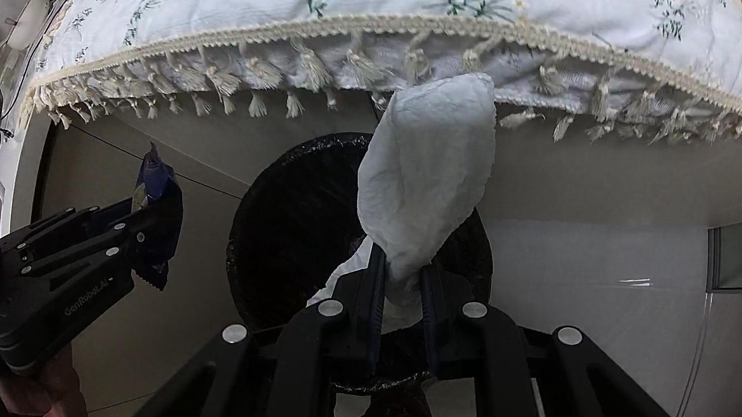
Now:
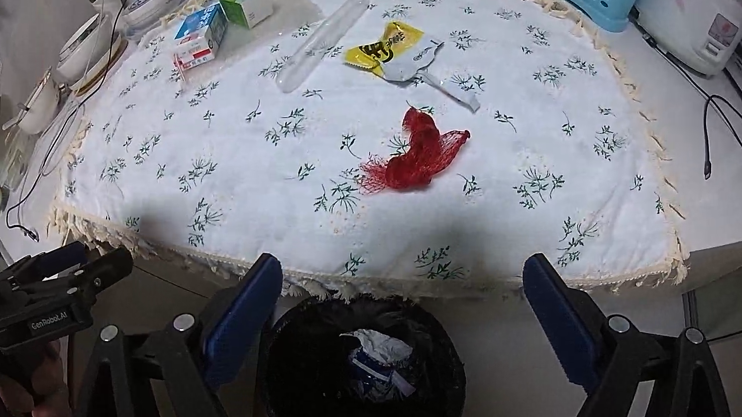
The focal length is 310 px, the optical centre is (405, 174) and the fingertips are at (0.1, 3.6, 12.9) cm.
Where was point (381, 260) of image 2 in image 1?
out of view
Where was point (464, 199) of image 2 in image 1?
out of view
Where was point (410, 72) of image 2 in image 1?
out of view
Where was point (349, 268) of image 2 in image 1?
[315, 5]
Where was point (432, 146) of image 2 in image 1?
out of view
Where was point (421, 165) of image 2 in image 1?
out of view
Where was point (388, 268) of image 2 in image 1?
out of view
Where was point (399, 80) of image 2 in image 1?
out of view
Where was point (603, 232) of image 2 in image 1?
[703, 17]
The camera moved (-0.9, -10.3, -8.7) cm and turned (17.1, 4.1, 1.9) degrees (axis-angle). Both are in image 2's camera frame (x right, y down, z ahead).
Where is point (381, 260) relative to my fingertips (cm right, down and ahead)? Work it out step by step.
Match in image 1: out of view, so can't triangulate
Estimated depth ≈ 21.2 cm
Right of the camera ≈ -1.7 cm
Down from the camera ≈ 6.1 cm
Offset = (right, down, depth) - fingertips = (-1.7, 6.1, 21.2) - (0.1, 3.6, 12.9) = (-1.8, 2.5, 8.3) cm
Between the fingers? no
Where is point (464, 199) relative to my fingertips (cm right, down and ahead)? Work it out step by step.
Match in image 1: out of view, so can't triangulate
Estimated depth ≈ 23.4 cm
Right of the camera = (x - centre x) · depth / focal length = (464 - 405) · 23.4 / 310 = 4.5 cm
Down from the camera = (y - centre y) · depth / focal length = (199 - 174) · 23.4 / 310 = 1.9 cm
Offset = (right, down, depth) - fingertips = (4.5, 1.9, 23.4) - (0.1, 3.6, 12.9) = (4.4, -1.7, 10.5) cm
Between the fingers? no
